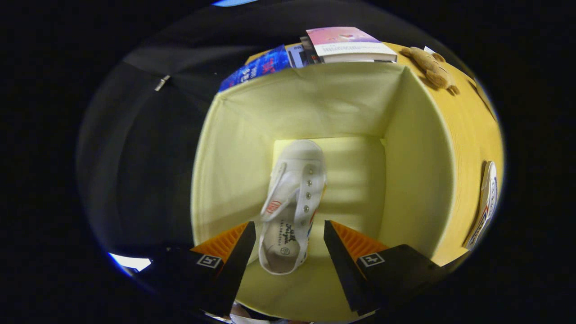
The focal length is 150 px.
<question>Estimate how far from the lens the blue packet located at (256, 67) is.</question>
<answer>30.0 cm.</answer>
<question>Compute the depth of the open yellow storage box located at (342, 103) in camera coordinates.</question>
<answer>14.1 cm.</answer>
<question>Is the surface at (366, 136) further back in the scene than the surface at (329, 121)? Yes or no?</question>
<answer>Yes.</answer>
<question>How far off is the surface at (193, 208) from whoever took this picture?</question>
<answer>11.4 cm.</answer>
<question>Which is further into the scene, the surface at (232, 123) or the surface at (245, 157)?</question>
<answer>The surface at (245, 157).</answer>
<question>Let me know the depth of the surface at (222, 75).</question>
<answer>59.2 cm.</answer>
